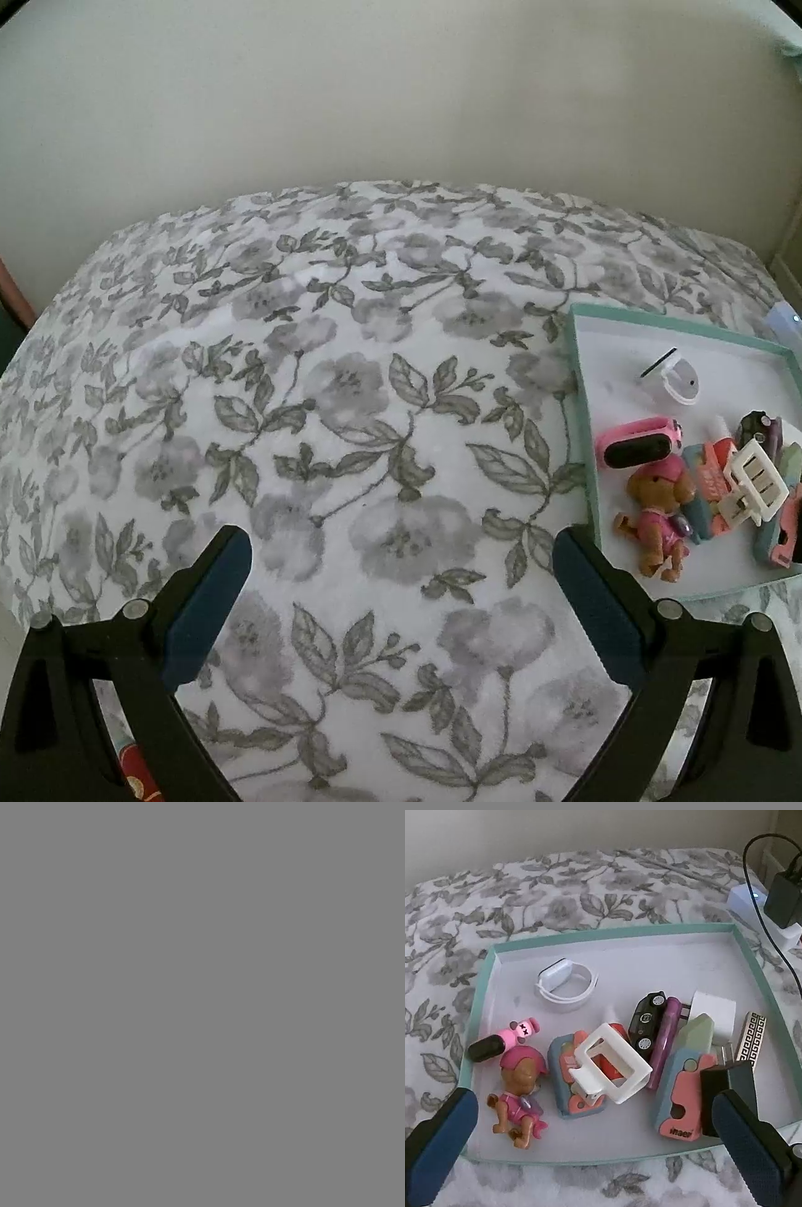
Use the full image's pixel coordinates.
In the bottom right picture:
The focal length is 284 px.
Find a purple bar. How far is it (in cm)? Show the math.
Location: (663, 1044)
Endpoints: (650, 1089), (677, 998)
Size in pixels = sqrt((677 - 650)^2 + (1089 - 998)^2) = 95 px
True size: about 8.0 cm
Distance = focal length * true size / size in pixels = 284 * 8.0 / 95 = 23.9 cm
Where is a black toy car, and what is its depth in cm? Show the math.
Location: (647, 1024)
Endpoints: (630, 1019), (659, 1028)
Size in pixels = sqrt((659 - 630)^2 + (1028 - 1019)^2) = 30 px
True size: about 2.5 cm
Distance = focal length * true size / size in pixels = 284 * 2.5 / 30 = 23.7 cm
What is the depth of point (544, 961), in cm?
32.5
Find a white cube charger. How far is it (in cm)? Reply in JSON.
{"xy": [713, 1017], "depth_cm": 23.1}
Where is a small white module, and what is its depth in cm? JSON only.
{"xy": [566, 983], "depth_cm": 30.2}
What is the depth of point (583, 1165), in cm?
20.0
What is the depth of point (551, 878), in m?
0.438
